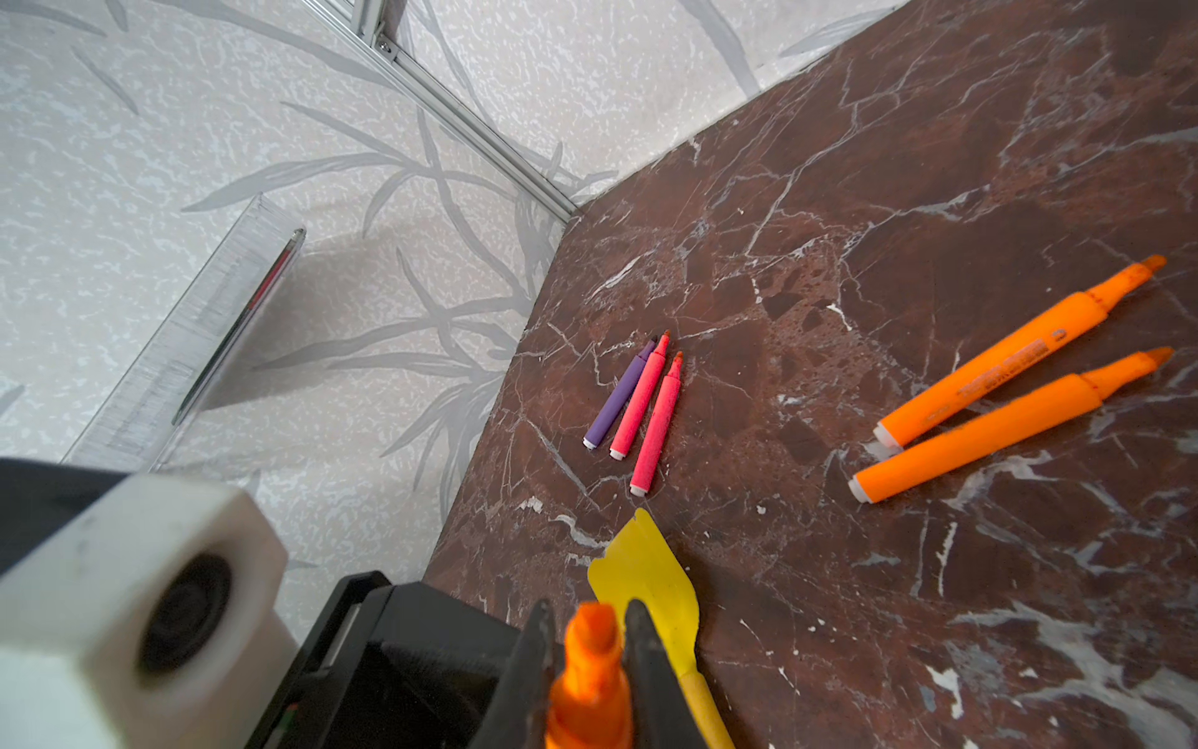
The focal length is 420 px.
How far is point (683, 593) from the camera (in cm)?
27.2
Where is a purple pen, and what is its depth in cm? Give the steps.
Location: (619, 394)
Opposite edges: (588, 447), (654, 342)
Size in pixels = sqrt((654 - 588)**2 + (447 - 342)**2) = 124 px
Physical size ~ 11.6 cm
Distance from the camera = focal length * physical size / size in pixels = 420 * 11.6 / 124 = 39.3 cm
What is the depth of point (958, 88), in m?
0.28
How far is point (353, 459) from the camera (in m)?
0.62
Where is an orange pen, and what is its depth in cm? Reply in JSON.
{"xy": [591, 688], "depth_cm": 6.7}
